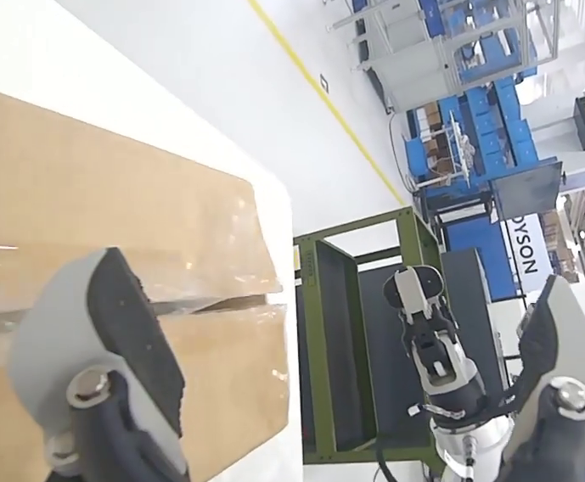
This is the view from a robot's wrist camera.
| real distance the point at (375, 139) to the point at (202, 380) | 390 cm |
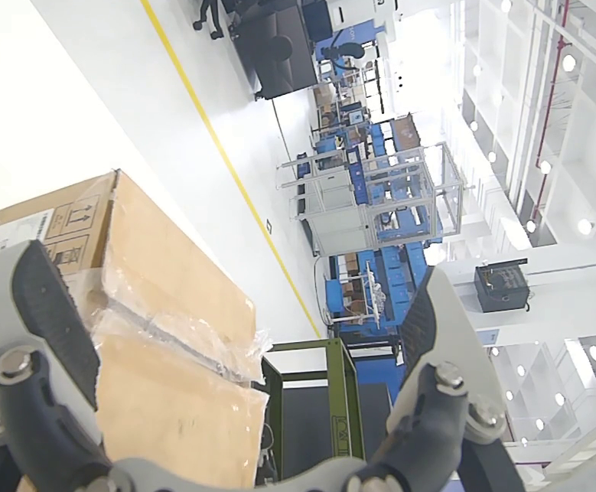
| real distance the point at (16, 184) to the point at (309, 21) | 356 cm |
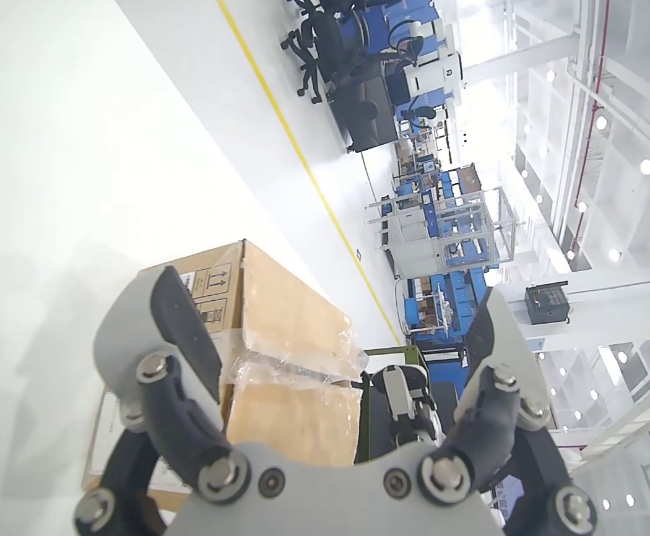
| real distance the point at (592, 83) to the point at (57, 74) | 631 cm |
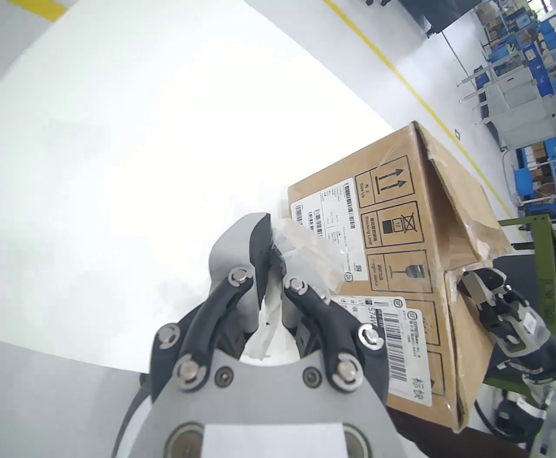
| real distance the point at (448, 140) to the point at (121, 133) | 298 cm |
